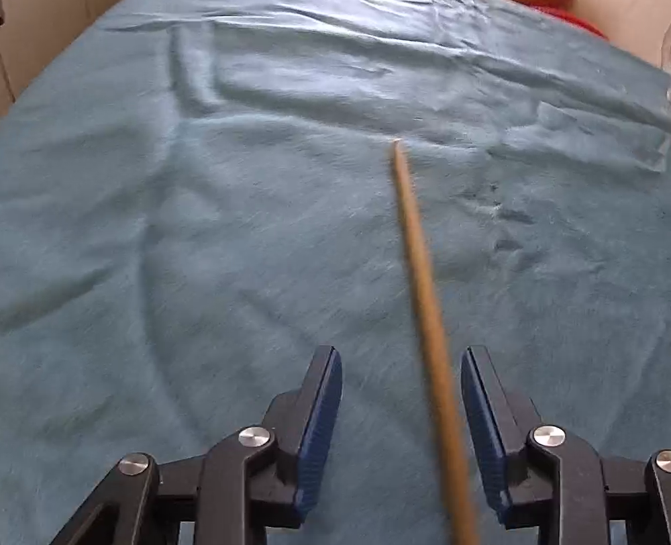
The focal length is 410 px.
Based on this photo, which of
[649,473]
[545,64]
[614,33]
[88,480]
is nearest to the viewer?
[649,473]

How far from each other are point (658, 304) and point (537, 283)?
0.274 feet

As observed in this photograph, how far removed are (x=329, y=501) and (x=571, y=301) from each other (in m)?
0.135

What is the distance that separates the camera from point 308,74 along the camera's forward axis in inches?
9.03

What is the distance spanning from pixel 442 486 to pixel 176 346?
4.03 inches

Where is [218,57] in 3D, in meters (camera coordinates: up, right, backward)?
(0.133, -0.079, -0.229)

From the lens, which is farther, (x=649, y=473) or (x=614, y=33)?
(x=614, y=33)

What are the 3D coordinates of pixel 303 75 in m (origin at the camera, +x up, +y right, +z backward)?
(0.117, -0.022, -0.228)

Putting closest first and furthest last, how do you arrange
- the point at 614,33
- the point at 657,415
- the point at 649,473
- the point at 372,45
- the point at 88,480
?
the point at 649,473, the point at 88,480, the point at 657,415, the point at 372,45, the point at 614,33

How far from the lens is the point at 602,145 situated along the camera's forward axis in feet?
0.789

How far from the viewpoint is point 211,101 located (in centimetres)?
20.6

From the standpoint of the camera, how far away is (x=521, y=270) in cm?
17.3

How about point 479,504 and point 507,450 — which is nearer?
point 507,450

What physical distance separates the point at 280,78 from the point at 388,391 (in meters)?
0.183

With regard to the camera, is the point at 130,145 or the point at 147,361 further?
the point at 130,145

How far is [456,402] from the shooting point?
137mm

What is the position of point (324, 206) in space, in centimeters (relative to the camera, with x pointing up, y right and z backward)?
(2.8, -0.5, -17.7)

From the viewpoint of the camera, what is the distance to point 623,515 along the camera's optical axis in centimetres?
5.9

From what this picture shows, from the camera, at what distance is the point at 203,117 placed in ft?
0.650

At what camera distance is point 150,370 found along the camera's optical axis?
0.131 m

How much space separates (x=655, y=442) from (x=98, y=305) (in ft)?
0.787

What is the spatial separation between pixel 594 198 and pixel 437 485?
0.188 metres

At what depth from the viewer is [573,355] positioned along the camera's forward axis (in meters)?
0.153
